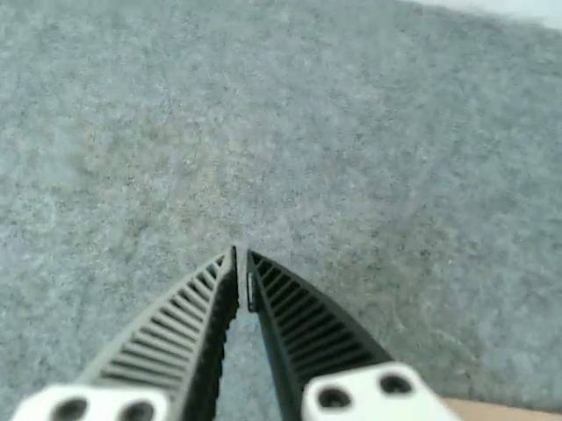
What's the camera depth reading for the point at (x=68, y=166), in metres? Approx. 0.230 m.
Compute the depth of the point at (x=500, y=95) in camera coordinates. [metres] Approx. 0.275 m.
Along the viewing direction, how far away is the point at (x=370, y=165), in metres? Approx. 0.240 m.
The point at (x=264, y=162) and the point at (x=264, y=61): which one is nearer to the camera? The point at (x=264, y=162).
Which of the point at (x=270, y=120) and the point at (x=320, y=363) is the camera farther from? The point at (x=270, y=120).
